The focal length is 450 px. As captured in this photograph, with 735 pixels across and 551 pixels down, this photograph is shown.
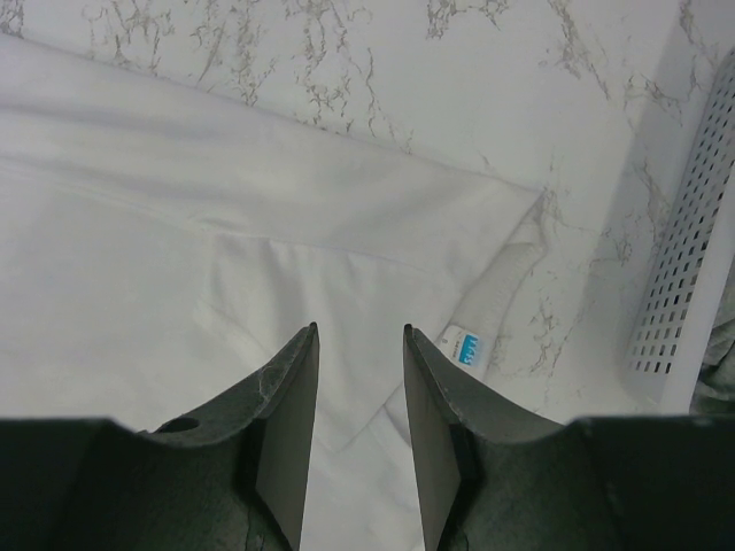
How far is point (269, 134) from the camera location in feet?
1.084

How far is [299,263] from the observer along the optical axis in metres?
0.321

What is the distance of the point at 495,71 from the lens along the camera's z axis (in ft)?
1.116

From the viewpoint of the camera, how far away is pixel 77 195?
323 mm

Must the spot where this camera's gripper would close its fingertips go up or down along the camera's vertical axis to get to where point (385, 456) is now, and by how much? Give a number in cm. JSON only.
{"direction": "down", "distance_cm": 10.4}

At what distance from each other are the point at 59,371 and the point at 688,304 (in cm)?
40.2

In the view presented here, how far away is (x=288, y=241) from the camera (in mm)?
322

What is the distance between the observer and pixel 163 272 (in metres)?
0.319

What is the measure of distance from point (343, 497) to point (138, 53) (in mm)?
357

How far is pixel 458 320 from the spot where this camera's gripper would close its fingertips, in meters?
0.186

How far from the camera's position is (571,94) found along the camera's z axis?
0.340 metres

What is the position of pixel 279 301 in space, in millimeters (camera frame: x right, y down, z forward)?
(-61, 18, 320)

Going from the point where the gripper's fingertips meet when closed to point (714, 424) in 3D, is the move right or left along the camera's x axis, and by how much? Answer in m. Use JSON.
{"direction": "right", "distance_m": 0.029}

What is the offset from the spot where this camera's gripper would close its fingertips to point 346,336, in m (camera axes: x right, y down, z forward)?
(-0.012, 0.022, 0.169)

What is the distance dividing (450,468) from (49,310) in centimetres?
34.1

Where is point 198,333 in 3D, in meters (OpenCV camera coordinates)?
(-0.118, 0.040, 0.316)

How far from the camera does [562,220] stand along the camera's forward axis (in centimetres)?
33.1

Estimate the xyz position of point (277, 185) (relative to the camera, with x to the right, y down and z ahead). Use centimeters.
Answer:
(-6.4, -6.6, 32.7)

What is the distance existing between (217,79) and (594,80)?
28.7cm

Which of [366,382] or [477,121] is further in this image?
[477,121]

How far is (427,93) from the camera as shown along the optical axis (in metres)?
0.337

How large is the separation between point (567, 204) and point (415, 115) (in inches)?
5.19

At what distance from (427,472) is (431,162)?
269 mm
